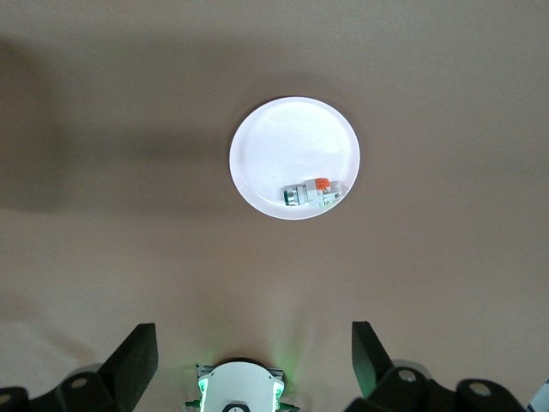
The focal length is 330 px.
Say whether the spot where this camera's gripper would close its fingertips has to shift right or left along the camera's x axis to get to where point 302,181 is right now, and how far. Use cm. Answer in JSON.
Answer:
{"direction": "right", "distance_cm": 5.0}

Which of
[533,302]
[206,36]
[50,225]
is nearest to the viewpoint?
[206,36]

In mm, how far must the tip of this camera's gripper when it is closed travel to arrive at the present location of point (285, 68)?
355

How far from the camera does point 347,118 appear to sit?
45.6 cm

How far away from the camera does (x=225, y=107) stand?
451 millimetres

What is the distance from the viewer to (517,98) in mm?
440

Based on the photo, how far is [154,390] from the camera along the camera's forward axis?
2.504ft

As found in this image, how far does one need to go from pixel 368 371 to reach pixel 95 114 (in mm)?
478

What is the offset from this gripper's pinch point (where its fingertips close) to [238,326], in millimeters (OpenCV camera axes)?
(-63, 176, 492)

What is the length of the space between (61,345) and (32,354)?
7.5 centimetres

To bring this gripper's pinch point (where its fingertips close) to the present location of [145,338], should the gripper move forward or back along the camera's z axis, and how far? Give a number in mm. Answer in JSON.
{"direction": "back", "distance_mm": 28}

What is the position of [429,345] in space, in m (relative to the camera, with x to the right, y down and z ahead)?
(0.315, 0.285, 0.679)

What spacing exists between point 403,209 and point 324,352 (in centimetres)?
35.9

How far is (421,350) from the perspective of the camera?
0.69 metres

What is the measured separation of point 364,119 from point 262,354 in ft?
1.69

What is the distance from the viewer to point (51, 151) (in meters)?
0.48

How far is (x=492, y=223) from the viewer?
535mm

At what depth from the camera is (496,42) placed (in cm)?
40.8

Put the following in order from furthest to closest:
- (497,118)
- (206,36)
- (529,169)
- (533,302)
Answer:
(533,302) → (529,169) → (497,118) → (206,36)

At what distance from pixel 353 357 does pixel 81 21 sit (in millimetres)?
474

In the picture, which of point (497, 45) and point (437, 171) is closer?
point (497, 45)

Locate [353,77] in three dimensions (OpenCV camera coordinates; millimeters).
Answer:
(101, -169, 431)

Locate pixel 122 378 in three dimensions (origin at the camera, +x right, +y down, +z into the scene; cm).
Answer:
(-5.4, 6.1, 11.6)

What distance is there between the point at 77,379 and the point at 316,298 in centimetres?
54.5

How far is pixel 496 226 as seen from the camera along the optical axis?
0.54m

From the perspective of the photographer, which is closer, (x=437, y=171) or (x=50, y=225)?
(x=437, y=171)

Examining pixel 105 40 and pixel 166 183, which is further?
pixel 166 183
